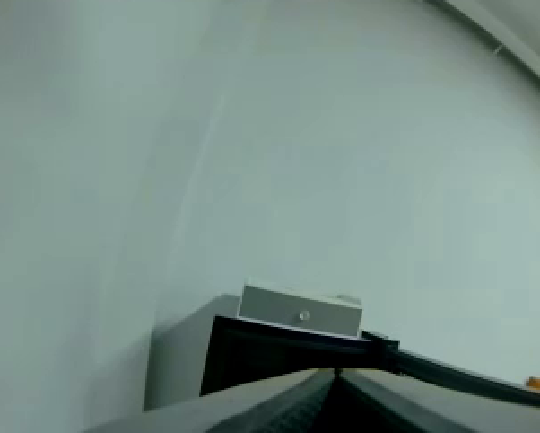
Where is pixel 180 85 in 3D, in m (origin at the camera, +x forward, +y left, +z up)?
(0.833, 0.296, 0.415)

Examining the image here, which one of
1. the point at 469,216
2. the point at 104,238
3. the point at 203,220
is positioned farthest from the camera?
the point at 469,216

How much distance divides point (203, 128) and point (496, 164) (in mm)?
1323

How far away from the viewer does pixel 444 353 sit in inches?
34.32

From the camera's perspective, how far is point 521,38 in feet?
3.45

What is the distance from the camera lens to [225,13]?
897mm

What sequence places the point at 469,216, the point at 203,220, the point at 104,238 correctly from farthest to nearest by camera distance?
the point at 469,216 → the point at 203,220 → the point at 104,238

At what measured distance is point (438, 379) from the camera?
14.49 inches

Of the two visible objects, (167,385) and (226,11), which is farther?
(226,11)

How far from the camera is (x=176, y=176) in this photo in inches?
31.26

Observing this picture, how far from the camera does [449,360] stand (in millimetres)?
870

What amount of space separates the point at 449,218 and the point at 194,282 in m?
0.99

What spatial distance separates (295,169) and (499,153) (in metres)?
1.09

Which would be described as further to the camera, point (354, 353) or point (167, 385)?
point (167, 385)

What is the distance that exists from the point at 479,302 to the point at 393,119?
35.07 inches

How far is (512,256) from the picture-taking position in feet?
3.23

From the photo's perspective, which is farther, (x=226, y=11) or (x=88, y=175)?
(x=226, y=11)

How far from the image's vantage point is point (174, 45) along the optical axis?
2.394 ft

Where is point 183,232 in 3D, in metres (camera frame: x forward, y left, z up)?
(0.810, 0.256, -0.046)

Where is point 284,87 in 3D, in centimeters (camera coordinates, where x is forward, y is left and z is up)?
(92.4, -3.9, 46.1)

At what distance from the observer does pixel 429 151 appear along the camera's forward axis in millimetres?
985

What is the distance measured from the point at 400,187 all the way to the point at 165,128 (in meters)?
0.83

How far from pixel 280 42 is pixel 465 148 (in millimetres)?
926
